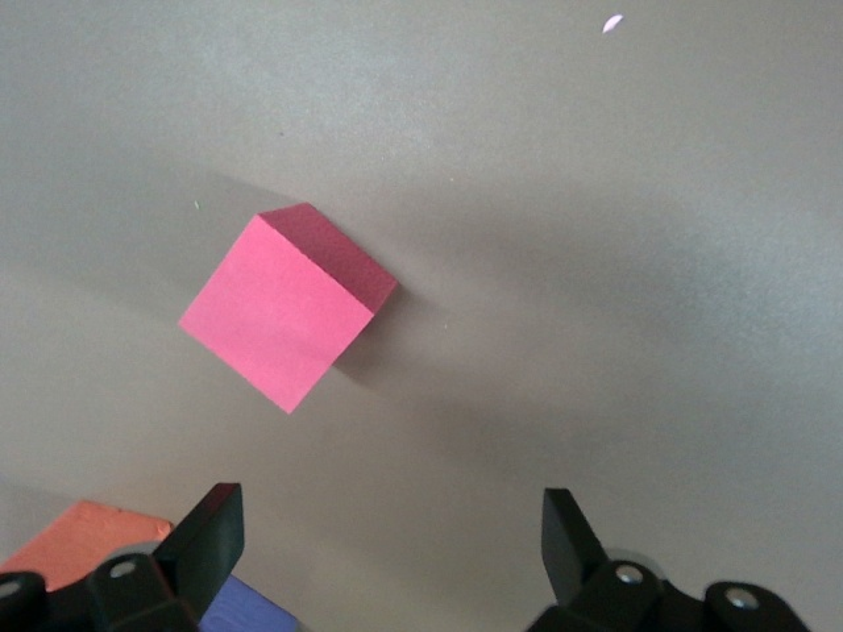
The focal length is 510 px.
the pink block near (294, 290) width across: 0.06 meters
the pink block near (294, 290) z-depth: 0.20 meters
